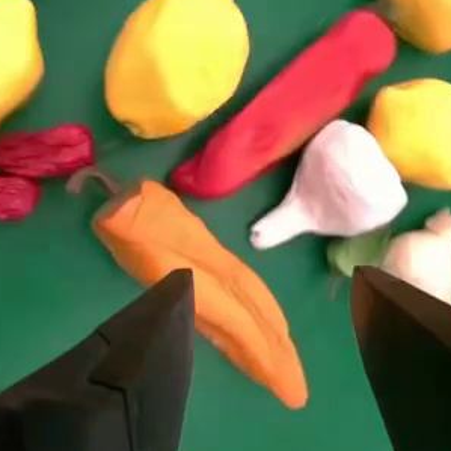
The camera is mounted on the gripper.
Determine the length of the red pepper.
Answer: 4.9 inches.
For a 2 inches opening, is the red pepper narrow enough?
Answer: Yes.
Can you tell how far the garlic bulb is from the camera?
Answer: 9.0 inches.
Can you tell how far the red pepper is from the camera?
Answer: 8.8 inches.
